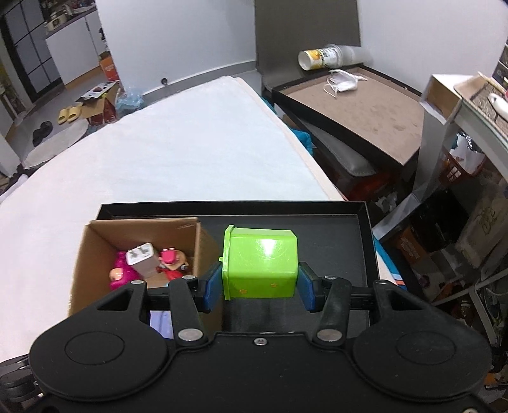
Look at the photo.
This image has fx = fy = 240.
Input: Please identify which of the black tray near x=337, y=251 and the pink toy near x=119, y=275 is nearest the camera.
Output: pink toy
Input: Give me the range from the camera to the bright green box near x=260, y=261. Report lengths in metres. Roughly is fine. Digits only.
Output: 0.13
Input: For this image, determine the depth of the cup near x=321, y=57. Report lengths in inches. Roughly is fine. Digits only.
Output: 21
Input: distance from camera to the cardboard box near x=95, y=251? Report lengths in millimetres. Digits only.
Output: 227
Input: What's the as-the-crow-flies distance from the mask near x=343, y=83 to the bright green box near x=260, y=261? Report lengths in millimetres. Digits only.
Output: 580
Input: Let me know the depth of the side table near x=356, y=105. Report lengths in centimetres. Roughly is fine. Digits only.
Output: 50
